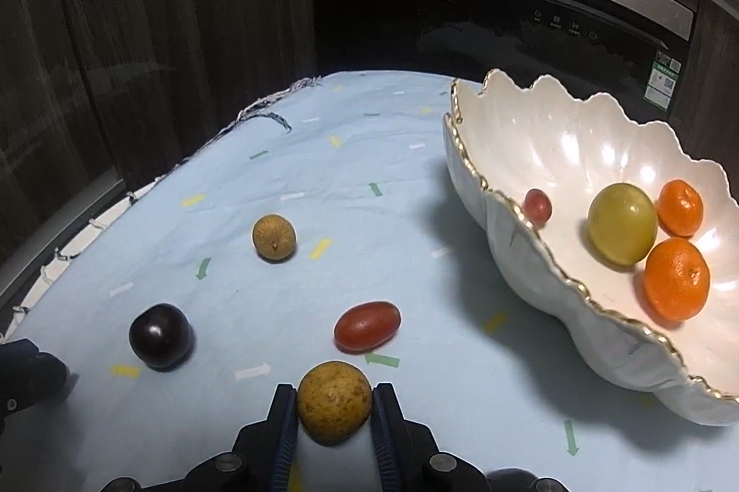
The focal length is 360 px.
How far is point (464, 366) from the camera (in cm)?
14.4
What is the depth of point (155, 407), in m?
0.13
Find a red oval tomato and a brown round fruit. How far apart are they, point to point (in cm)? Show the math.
Red oval tomato: pixel (367, 326), depth ≈ 14.5 cm
Brown round fruit: pixel (273, 238), depth ≈ 17.5 cm
Offset in the image plane ≈ 5.9 cm
Depth offset = 17.5 - 14.5 = 3.0 cm
Total distance = sqrt(offset in the image plane^2 + depth offset^2) = sqrt(5.9^2 + 3.0^2) = 6.6 cm
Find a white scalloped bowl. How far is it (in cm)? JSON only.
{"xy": [562, 280], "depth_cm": 9.9}
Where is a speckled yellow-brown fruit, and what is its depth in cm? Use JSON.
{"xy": [333, 403], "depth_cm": 11.2}
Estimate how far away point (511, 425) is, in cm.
12.6
